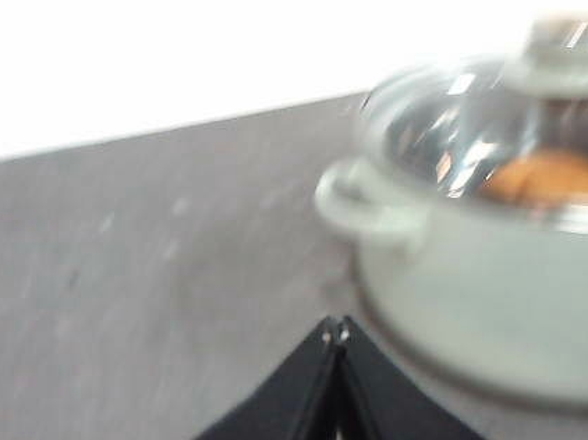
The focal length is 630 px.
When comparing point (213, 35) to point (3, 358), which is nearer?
point (3, 358)

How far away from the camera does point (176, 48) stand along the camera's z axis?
2.375 ft

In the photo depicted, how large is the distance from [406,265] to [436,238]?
3.2 centimetres

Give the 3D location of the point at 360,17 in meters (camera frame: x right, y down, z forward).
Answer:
(0.082, -0.252, 0.778)

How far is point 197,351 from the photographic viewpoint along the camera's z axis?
419mm

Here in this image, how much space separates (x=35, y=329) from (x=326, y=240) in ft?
0.727

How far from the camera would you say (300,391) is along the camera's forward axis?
3.81 inches

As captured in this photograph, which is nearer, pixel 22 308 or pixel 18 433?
pixel 18 433

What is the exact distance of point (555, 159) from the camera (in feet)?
1.307

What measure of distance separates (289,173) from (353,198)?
0.270 m

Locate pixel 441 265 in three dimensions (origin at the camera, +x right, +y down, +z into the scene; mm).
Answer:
(75, 23, 319)

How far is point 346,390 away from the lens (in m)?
0.106

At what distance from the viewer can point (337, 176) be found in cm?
36.1

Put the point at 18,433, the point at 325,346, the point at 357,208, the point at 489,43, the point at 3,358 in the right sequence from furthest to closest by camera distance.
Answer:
the point at 489,43 → the point at 3,358 → the point at 18,433 → the point at 357,208 → the point at 325,346

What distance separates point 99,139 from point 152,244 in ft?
0.801

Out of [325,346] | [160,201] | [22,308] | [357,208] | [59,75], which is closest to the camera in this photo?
[325,346]

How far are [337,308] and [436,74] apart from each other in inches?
6.98

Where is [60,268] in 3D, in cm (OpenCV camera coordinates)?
(-18.4, 3.8, 51.6)

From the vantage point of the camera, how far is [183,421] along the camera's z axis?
14.60 inches

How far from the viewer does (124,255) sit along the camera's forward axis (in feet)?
1.712

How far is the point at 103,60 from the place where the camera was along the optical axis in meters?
0.706

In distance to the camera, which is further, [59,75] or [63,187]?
[59,75]

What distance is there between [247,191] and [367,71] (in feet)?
1.011
